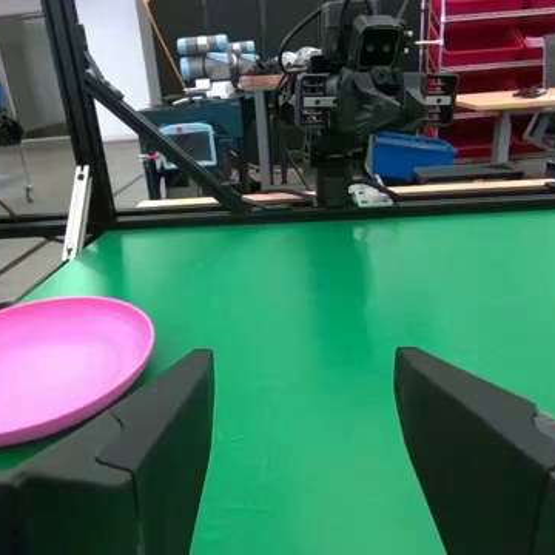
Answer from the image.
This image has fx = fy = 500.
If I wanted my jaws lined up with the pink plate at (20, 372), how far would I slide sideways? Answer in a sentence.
To be in line with the pink plate at (20, 372), the fingertips should slide 8.2 inches left.
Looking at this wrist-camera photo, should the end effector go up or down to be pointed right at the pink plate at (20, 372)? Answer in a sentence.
The gripper, to aim squarely at the pink plate at (20, 372), must move in the image down.
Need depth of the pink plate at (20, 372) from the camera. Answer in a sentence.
Measured from the camera, the pink plate at (20, 372) is 16.2 inches away.
